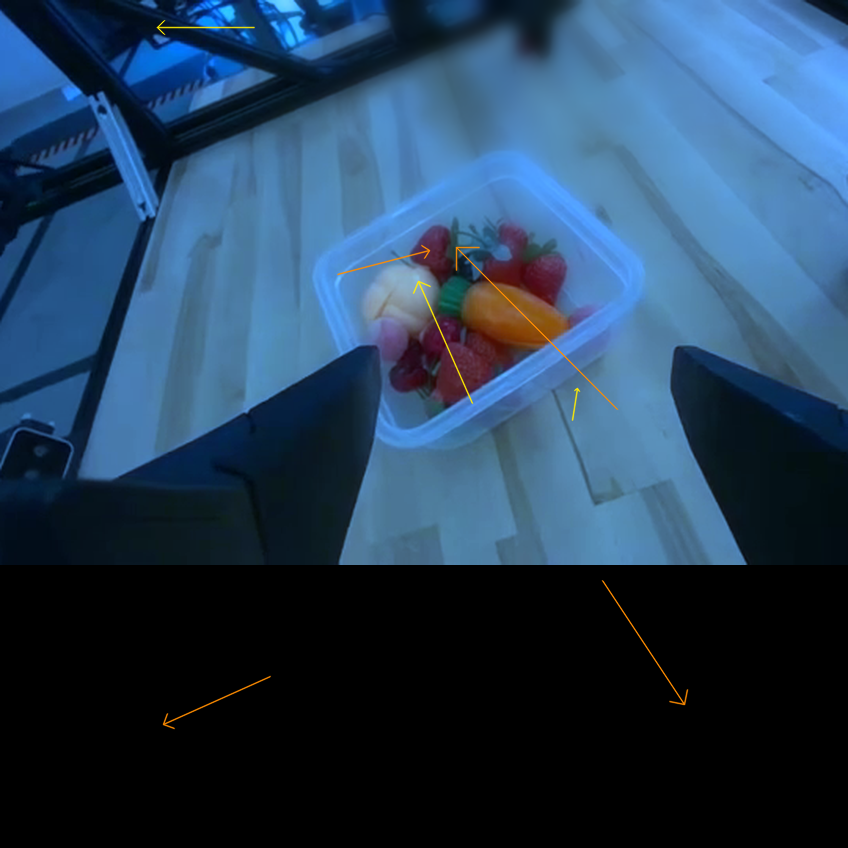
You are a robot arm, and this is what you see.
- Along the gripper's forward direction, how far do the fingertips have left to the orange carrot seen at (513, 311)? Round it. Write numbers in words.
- Eight inches
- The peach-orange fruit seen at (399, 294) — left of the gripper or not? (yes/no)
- Yes
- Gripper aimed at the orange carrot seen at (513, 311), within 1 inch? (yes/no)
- No
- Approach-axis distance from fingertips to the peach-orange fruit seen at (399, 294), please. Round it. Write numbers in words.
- Nine inches
